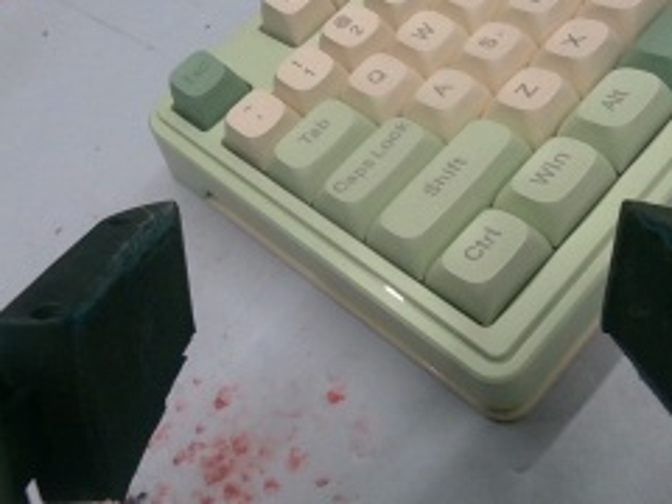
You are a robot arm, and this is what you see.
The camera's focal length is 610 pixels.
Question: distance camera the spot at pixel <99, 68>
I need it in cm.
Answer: The depth is 28.2 cm.

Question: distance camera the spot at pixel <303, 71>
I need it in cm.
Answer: The depth is 17.0 cm.

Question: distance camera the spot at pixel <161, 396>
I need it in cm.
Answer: The depth is 9.5 cm.

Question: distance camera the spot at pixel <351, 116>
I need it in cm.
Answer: The depth is 15.8 cm.

